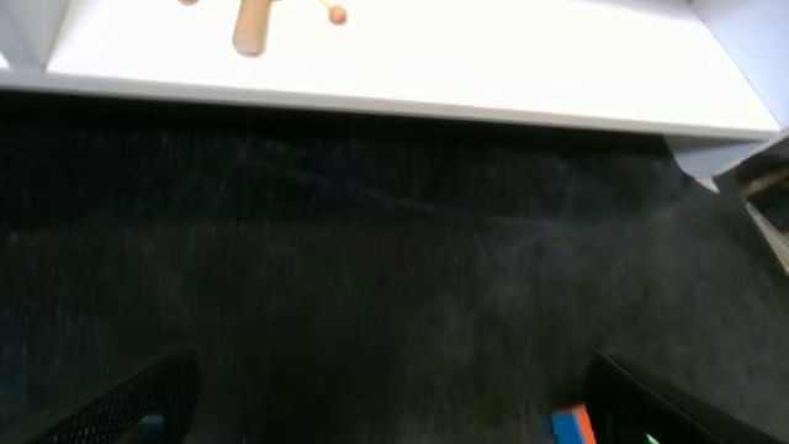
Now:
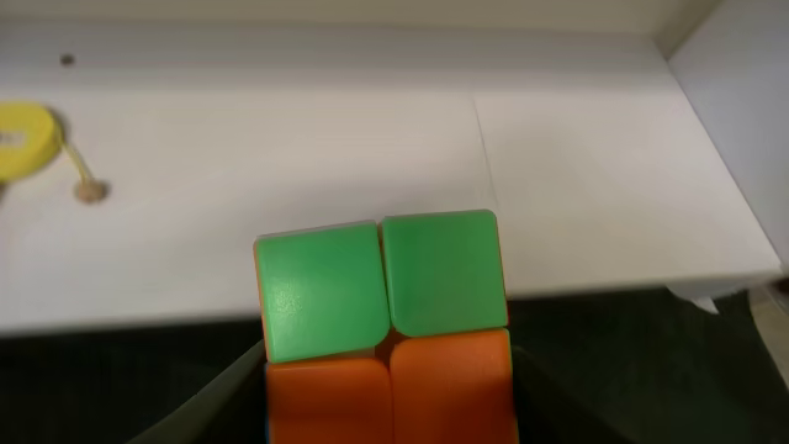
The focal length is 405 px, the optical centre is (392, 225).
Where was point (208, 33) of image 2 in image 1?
out of view
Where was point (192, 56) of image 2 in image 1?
out of view
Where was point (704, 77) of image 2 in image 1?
[722, 10]
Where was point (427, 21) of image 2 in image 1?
out of view
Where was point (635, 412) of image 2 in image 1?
[678, 249]
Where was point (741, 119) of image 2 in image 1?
[752, 35]
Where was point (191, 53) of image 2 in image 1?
out of view
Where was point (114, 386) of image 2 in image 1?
[304, 202]
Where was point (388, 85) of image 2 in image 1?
out of view
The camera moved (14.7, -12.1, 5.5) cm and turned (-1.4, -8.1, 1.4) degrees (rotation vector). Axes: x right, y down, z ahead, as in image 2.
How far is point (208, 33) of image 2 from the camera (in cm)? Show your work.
In image 1: out of view, so can't triangulate
Estimated depth ≈ 25.6 cm
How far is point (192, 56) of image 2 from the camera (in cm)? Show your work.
In image 1: out of view, so can't triangulate
Estimated depth ≈ 24.7 cm
